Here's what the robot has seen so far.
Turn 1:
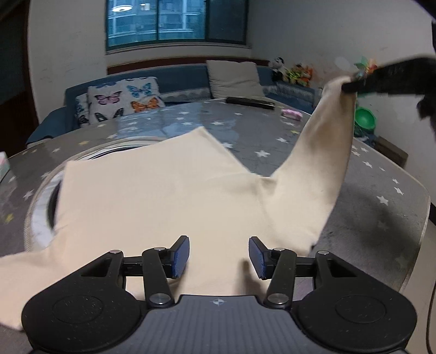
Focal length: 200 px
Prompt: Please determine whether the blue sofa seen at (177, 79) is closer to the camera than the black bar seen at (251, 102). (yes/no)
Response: No.

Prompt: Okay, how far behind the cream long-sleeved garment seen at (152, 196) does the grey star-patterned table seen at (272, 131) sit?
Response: Approximately 19.5 cm.

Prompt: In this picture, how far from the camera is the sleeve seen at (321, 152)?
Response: Approximately 23.3 cm.

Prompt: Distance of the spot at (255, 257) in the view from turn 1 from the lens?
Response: Approximately 11.9 cm.

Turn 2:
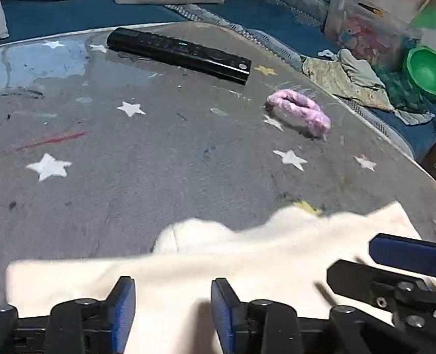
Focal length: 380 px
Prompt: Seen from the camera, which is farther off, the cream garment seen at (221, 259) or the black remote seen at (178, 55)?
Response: The black remote.

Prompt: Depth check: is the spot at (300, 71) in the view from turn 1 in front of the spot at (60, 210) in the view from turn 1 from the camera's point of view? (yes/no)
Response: No.

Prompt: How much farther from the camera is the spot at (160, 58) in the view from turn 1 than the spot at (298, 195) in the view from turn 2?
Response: 166.6 cm.

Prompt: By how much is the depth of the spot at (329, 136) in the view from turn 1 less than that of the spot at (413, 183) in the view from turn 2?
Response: 13.3 cm.

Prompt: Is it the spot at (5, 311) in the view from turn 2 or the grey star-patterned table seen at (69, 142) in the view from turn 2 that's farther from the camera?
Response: The grey star-patterned table seen at (69, 142) in the view from turn 2.

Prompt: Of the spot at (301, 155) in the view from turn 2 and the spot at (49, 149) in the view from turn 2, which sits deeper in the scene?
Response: The spot at (301, 155) in the view from turn 2.

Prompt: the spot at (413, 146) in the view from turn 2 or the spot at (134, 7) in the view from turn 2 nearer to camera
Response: The spot at (413, 146) in the view from turn 2.

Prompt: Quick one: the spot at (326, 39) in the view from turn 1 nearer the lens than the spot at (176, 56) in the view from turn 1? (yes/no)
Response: Yes.

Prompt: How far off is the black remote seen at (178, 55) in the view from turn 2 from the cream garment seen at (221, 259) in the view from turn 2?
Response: Approximately 27.3 cm.

